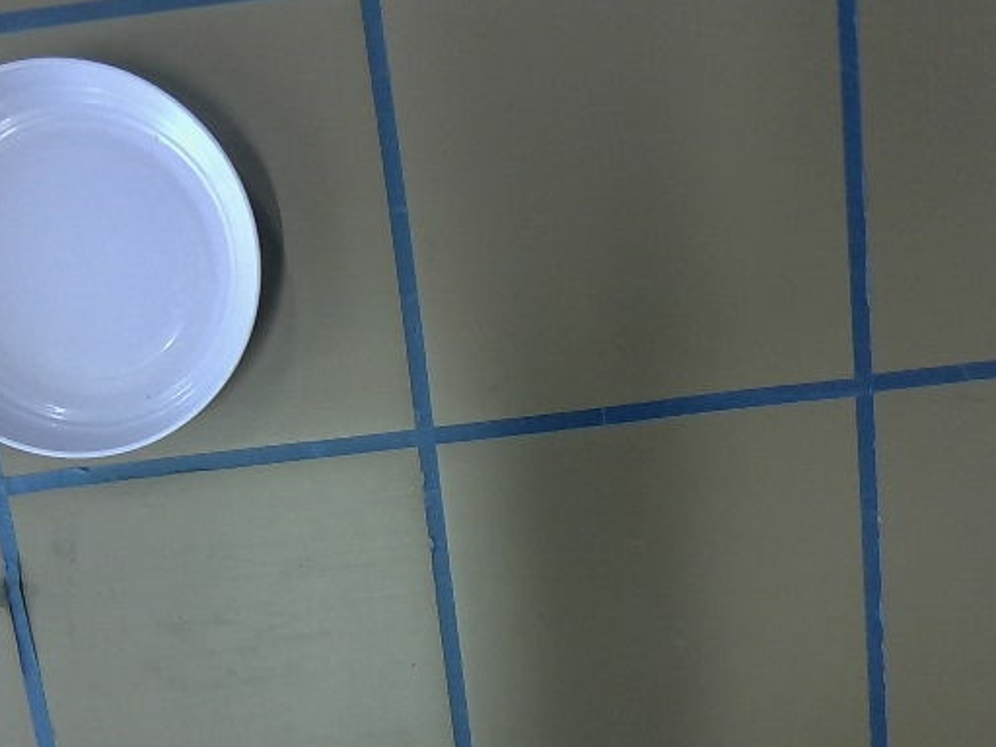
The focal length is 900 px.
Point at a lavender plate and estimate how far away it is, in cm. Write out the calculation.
Position in the image: (65, 257)
Edge pixels: (66, 59), (66, 458)
Apparent span = 458 - 59 = 399 px
Actual span ≈ 20.1 cm
Depth = focal length · actual span / apparent span = 900 · 20.1 / 399 = 45.3 cm
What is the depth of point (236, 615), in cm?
51.2
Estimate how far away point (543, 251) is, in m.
0.48
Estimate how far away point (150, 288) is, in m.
0.48
